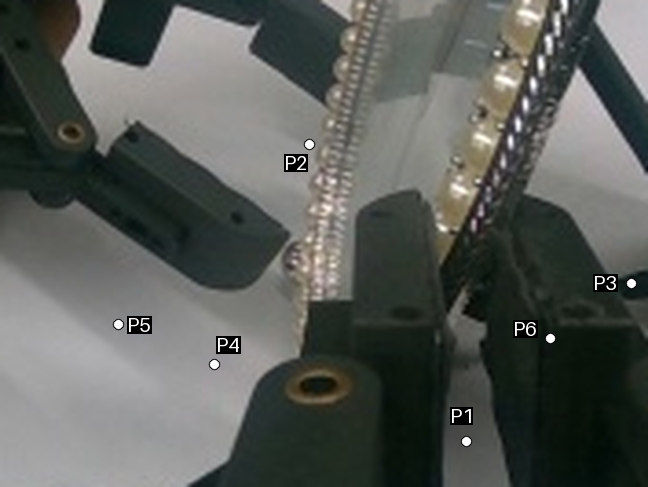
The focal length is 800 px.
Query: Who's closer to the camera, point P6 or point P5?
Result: Point P6.
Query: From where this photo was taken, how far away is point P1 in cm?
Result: Roughly 18.9 cm.
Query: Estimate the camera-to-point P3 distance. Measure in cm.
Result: Roughly 21.1 cm.
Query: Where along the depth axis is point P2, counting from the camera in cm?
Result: Roughly 27.2 cm.
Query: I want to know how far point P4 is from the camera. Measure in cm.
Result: Roughly 21.4 cm.
